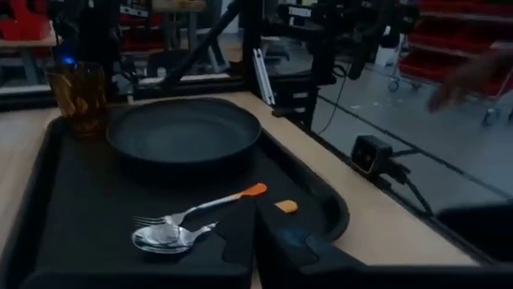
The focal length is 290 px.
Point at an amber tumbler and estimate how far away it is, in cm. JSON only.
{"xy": [76, 80], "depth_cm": 47.3}
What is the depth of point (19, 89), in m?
0.663
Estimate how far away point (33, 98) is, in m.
0.625
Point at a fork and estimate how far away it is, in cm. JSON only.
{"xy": [174, 218], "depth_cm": 33.4}
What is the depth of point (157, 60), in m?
2.403
